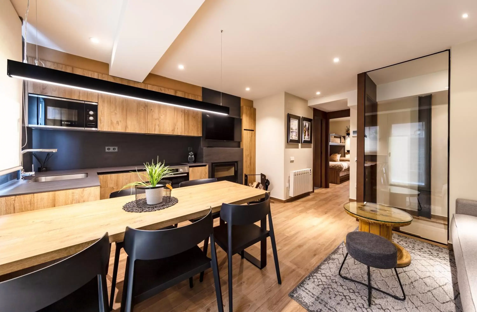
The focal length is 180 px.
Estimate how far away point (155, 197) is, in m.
1.542
